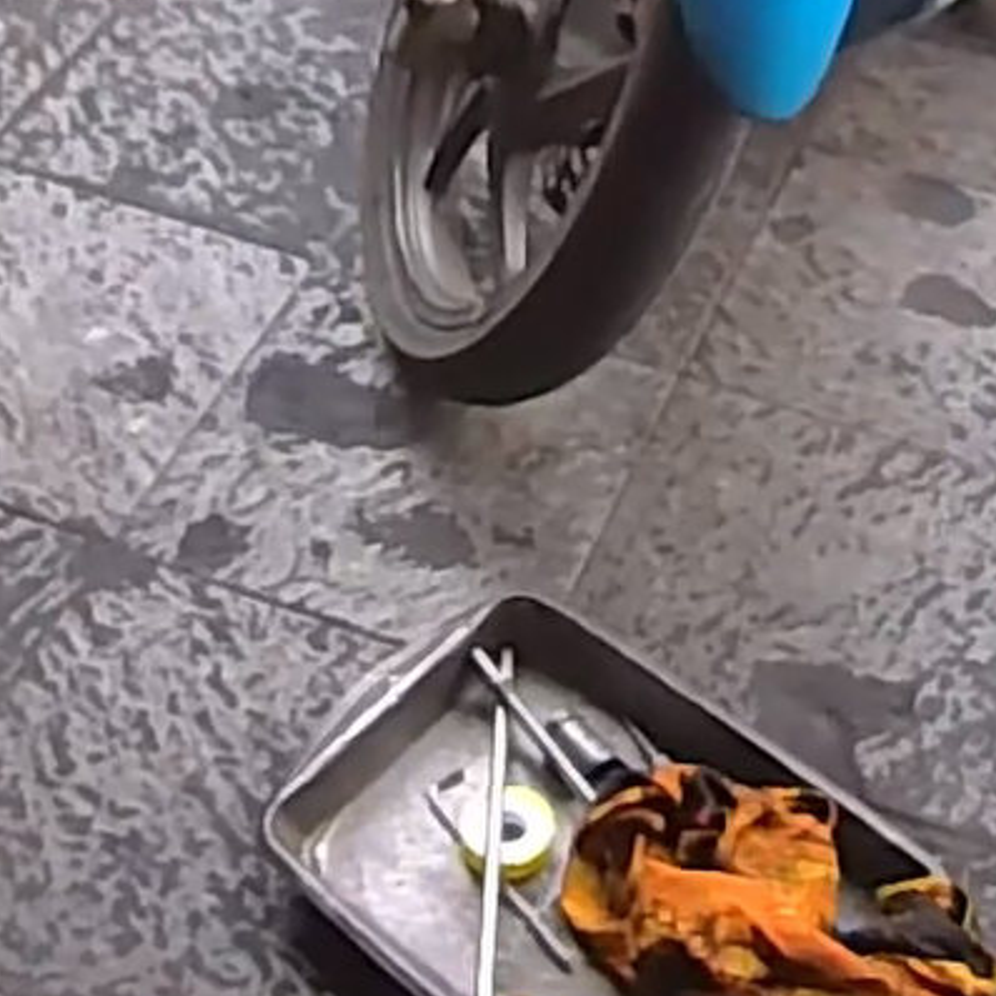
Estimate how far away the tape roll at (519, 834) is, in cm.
95.7
